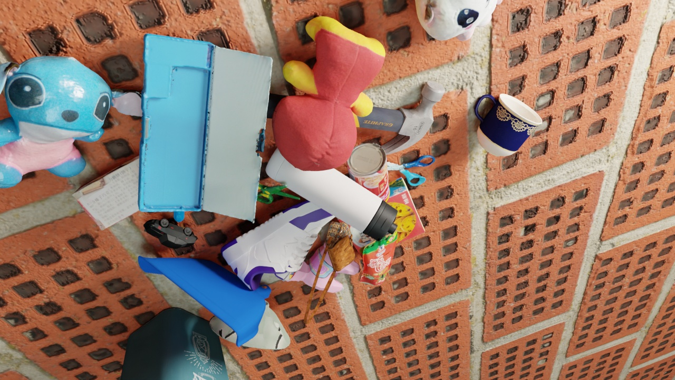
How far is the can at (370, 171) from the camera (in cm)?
84.3
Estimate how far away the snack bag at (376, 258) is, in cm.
96.8
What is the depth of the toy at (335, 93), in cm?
69.1
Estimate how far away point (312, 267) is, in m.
0.954
